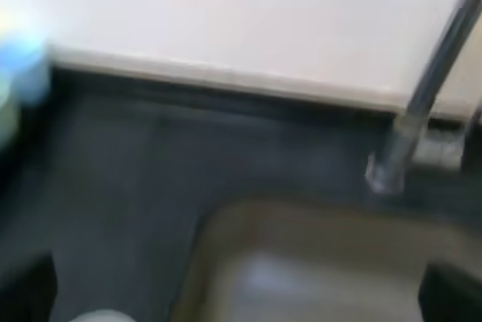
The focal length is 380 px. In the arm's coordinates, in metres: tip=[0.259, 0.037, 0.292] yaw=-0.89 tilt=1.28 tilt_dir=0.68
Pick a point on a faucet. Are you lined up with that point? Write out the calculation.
Faucet: pixel (438, 84)
Spot straight below the gripper: below the image
Gap right in the image: about 0.192 m
Gap up in the image: about 0.261 m
Image right, in the arm's axes = (cos(yaw), sin(yaw)) = (cos(-0.89), sin(-0.89)) = (0.629, -0.777)
Image up, in the arm's axes = (-sin(yaw), cos(yaw)) = (0.777, 0.629)
Move = gap right * image right + gap up * image up = 0.192 * (0.629, -0.777) + 0.261 * (0.777, 0.629) = (0.324, 0.015) m
Goal = tip + move = (0.259, 0.037) + (0.324, 0.015) = (0.583, 0.052) m
Length of the move = sqrt(0.324^2 + 0.015^2) = 0.324 m
Lined up (within 0.02 m)? 0.324 >= 0.02, so no
